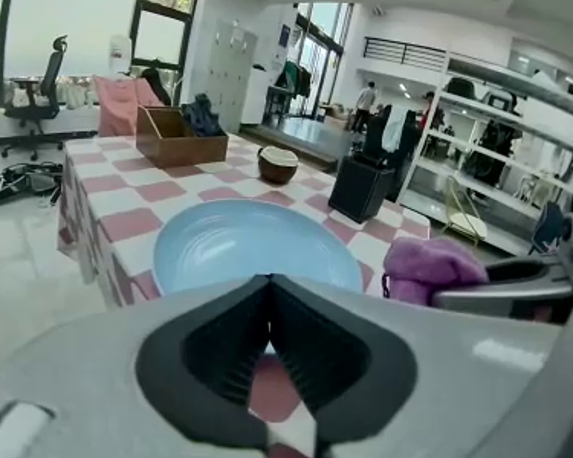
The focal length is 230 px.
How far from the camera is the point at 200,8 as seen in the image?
2.241 meters

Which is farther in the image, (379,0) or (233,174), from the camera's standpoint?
(379,0)

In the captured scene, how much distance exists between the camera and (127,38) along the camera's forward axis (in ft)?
5.692

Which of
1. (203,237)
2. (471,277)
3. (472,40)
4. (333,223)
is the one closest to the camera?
(471,277)

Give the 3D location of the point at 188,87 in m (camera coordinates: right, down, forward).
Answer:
(-1.492, -2.076, 2.848)

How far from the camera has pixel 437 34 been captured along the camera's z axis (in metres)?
3.384

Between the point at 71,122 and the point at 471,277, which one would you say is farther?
the point at 71,122

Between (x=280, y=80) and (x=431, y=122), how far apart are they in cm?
353.5

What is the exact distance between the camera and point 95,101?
6.476 ft

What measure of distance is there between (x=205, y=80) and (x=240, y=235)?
3.304 meters

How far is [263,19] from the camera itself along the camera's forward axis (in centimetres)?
308.8

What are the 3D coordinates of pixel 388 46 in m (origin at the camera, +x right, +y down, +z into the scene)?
(2.555, -4.111, 4.092)

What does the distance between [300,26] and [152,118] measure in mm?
5503

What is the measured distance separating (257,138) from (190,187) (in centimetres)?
345.0

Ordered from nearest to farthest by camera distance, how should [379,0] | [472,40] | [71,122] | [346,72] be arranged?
[71,122] < [379,0] < [472,40] < [346,72]

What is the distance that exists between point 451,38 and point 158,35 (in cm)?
577.6

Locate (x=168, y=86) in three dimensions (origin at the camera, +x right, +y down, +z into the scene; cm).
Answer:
(-183.9, -212.7, 282.5)

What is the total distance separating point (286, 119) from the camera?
15.982 ft

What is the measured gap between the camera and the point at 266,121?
4376 millimetres

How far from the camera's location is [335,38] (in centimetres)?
445.0

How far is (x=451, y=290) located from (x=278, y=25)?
519.9cm

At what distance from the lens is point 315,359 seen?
0.288ft

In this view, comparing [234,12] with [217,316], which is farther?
[234,12]
